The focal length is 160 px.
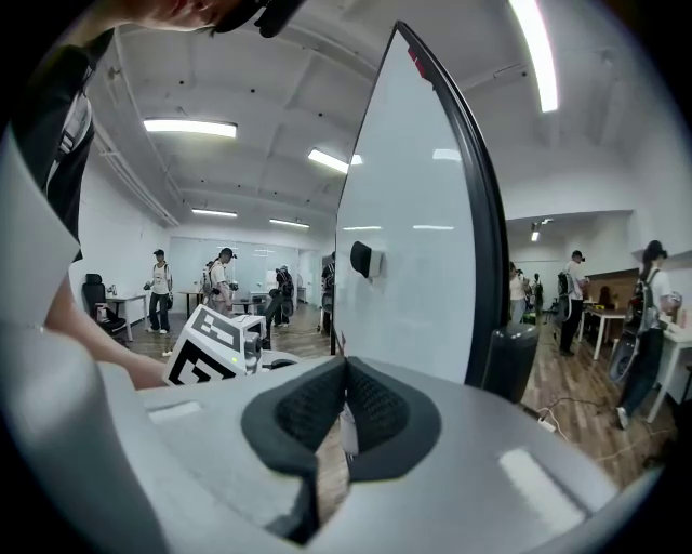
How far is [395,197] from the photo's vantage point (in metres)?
0.239

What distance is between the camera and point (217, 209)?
4.282 meters

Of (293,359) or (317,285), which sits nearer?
(293,359)

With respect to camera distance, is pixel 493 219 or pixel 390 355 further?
pixel 390 355

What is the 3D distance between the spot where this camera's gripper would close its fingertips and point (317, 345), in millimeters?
3469

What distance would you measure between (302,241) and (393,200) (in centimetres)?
525.3

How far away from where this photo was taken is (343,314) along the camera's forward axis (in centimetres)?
76.1

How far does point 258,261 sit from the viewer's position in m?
4.782

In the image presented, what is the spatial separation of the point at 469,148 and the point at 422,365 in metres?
0.205

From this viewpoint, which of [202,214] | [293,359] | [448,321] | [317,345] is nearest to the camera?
[448,321]

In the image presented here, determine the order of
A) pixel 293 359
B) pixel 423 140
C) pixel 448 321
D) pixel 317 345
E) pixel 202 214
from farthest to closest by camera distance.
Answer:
pixel 202 214
pixel 317 345
pixel 293 359
pixel 423 140
pixel 448 321

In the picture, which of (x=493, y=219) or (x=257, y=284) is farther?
(x=257, y=284)

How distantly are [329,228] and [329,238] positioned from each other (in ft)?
1.131

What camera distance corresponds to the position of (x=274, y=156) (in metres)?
3.124

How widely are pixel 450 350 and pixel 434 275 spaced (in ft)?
0.231

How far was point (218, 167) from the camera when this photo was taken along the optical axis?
3.058m

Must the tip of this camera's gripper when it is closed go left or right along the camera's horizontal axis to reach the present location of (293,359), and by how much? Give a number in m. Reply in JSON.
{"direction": "left", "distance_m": 0.073}

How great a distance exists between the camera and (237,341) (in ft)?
0.479

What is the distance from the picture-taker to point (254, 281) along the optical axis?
471.6 cm

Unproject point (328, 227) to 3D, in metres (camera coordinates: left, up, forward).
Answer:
(0.653, 1.604, 5.345)

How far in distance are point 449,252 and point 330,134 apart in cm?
377.0

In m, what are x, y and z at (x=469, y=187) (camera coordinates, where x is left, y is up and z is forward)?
(-0.095, 0.068, 0.100)

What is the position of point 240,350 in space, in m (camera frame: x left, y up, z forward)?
(0.105, -0.073, 0.136)

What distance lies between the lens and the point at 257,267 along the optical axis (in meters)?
4.767

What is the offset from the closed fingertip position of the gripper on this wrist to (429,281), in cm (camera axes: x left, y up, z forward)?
(-9.0, 4.6, 4.8)

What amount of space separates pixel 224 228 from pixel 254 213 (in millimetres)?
1102

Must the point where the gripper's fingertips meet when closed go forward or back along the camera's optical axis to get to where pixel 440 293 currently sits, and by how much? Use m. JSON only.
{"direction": "forward", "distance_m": 0.031}
